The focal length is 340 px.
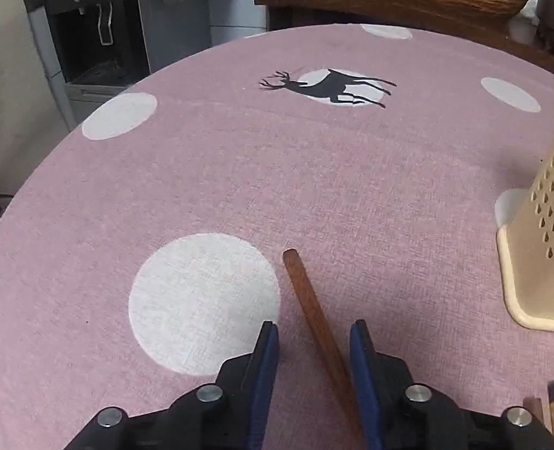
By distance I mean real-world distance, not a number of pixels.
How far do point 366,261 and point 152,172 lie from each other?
5.44 inches

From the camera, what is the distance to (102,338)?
0.130 m

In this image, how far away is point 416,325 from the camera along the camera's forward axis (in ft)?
0.419

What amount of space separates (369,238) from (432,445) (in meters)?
0.113

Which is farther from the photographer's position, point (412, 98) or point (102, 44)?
point (102, 44)

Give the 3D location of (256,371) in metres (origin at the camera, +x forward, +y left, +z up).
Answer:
(0.090, 0.007, -0.042)

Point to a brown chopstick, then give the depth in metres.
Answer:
[320, 332], 0.129 metres

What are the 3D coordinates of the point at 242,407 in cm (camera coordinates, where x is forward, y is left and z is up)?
(7.5, 1.0, -4.5)

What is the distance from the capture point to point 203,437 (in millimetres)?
64

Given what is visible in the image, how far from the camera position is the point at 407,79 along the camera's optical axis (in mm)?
272

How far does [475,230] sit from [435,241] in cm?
2.8

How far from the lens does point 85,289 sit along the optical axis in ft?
0.482

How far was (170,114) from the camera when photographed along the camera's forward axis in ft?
0.798

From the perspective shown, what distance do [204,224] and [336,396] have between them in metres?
0.104

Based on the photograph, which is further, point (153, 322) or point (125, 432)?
point (153, 322)

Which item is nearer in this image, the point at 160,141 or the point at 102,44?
the point at 160,141

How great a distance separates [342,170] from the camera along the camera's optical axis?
0.191 meters

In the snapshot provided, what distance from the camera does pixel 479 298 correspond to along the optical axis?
132mm

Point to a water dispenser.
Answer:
(95, 15)
